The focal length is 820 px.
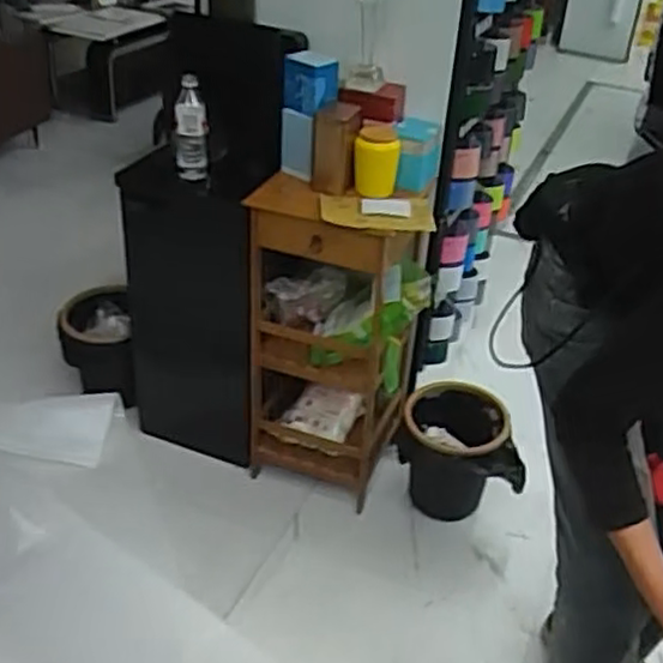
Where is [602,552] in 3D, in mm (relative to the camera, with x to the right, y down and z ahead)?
(444, 359, 1340)

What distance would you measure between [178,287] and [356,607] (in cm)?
88.6

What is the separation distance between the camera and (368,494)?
207.4 centimetres

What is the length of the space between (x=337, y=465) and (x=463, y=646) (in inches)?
20.54

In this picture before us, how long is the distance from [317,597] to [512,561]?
18.69 inches

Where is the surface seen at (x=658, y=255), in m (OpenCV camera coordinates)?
(0.448, -0.103, 1.086)

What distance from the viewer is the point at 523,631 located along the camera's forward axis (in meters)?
1.773

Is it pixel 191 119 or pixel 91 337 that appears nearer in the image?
pixel 191 119

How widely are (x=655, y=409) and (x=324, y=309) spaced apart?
1041mm

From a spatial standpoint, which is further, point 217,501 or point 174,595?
point 217,501

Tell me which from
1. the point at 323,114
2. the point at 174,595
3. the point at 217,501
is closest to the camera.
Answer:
the point at 323,114

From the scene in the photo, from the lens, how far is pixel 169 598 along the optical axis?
71.60 inches

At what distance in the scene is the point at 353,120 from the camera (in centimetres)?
168.9

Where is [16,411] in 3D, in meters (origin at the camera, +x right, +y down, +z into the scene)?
(-0.800, 0.200, 2.158)

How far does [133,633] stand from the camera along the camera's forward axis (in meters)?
1.787

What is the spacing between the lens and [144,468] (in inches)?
82.04

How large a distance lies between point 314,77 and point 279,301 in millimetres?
527

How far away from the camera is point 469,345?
2.631 metres

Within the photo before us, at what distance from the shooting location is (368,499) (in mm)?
2060

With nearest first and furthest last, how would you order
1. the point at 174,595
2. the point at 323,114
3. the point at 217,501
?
the point at 323,114
the point at 174,595
the point at 217,501

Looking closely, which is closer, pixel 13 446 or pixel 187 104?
pixel 187 104

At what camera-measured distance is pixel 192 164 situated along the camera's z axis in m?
1.805

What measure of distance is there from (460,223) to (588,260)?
834 millimetres
